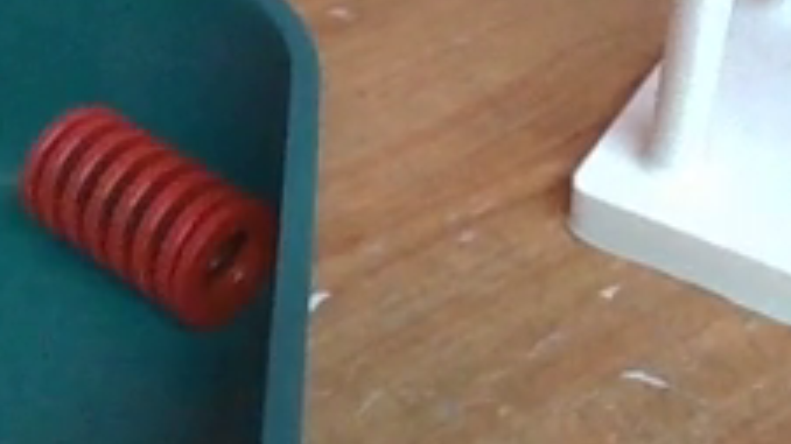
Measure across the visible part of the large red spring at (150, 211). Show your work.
Actual span ≈ 2.8 cm
Endpoints: (111, 270), (185, 159)
Span in pixels = √((185 − 111)² + (270 − 159)²) = 133 px
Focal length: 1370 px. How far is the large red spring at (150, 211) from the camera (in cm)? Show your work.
Depth = focal length × actual span / span in pixels = 1370 × 2.8 / 133 = 28.8 cm
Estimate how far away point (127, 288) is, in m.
0.302
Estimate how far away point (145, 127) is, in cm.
31.5
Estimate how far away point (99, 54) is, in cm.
30.8
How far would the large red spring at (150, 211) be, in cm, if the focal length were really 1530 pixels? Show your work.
Depth = focal length × actual span / span in pixels = 1530 × 2.8 / 133 = 32.2 cm
